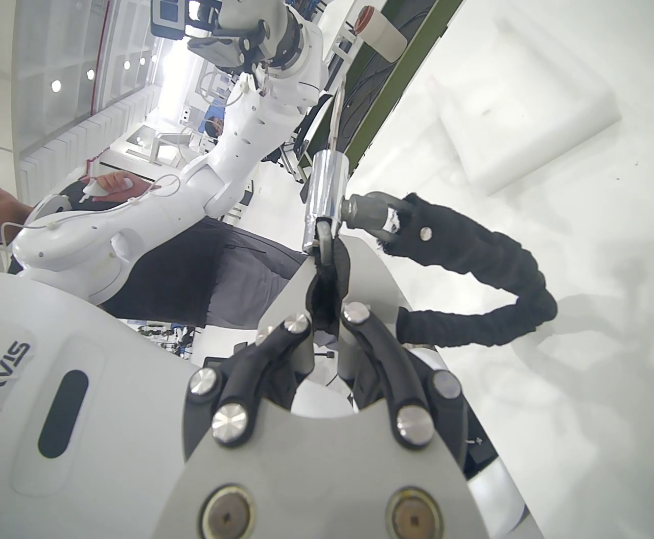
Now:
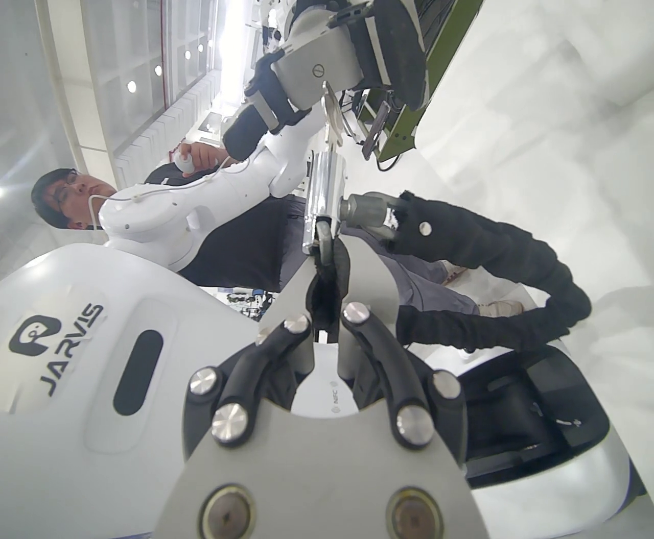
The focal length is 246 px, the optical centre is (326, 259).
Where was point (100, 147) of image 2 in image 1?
[6, 146]
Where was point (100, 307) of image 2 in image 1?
[26, 345]
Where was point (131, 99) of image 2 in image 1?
[52, 99]
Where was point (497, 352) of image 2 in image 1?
hidden
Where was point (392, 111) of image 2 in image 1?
hidden
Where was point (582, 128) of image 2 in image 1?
[461, 207]
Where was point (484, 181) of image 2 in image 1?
hidden
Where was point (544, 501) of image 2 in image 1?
hidden
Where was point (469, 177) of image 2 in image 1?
hidden
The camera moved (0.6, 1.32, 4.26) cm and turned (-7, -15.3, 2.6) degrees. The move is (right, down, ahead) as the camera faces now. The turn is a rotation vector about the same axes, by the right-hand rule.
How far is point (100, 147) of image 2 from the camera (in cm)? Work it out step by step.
Same point in image 1: (6, 146)
Lens distortion: too large to triangulate
Depth ≈ 378.7 cm
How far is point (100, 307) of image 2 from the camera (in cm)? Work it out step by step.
Same point in image 1: (26, 345)
Lens distortion: too large to triangulate
Depth ≈ 19.5 cm
